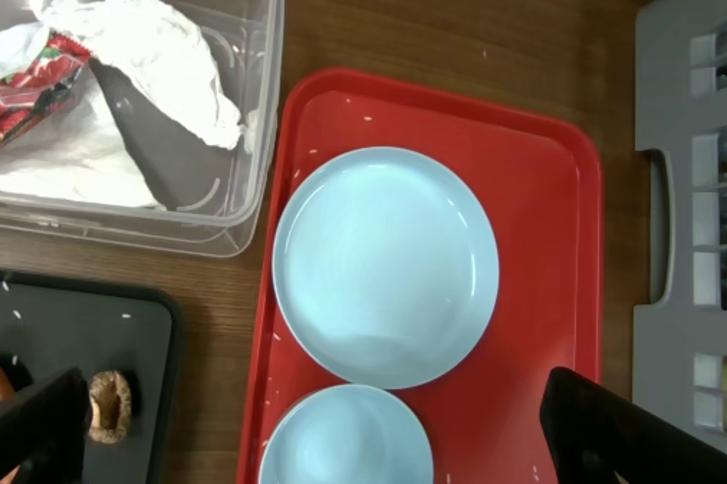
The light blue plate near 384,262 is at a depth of 37.4 centimeters.
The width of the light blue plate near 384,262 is 18.2 centimeters.
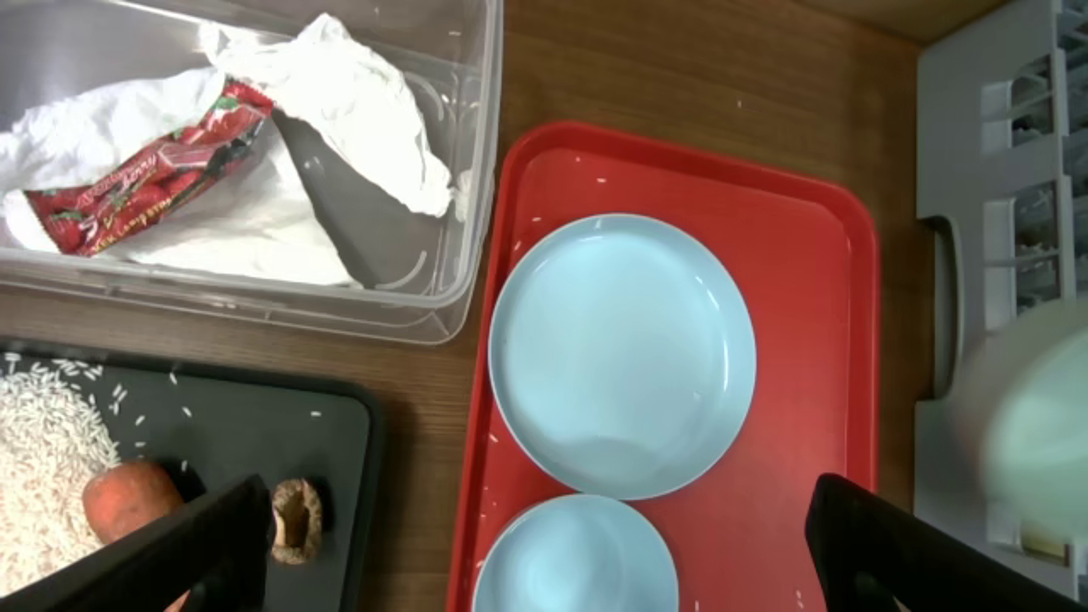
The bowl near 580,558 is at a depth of 34.3 centimeters.
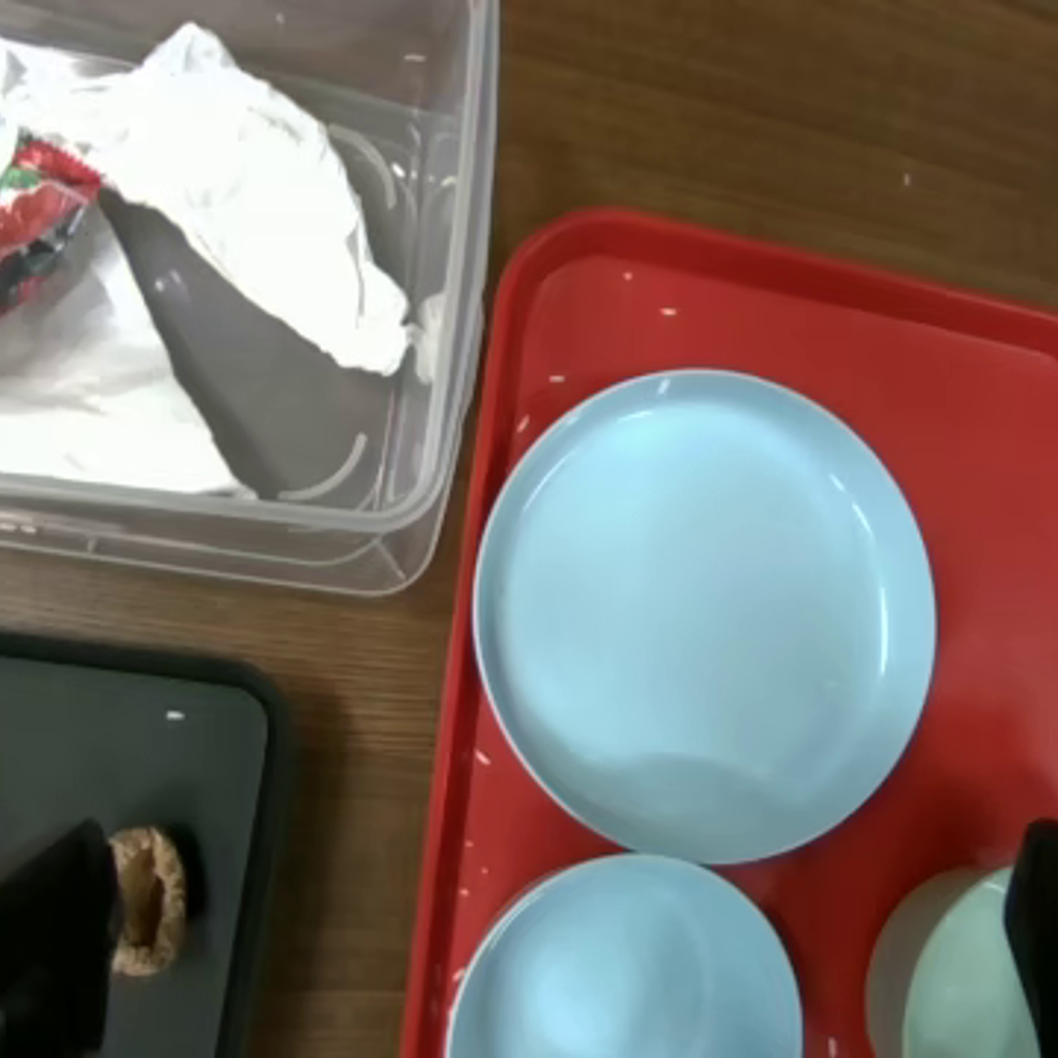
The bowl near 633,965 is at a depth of 34.3 centimeters.
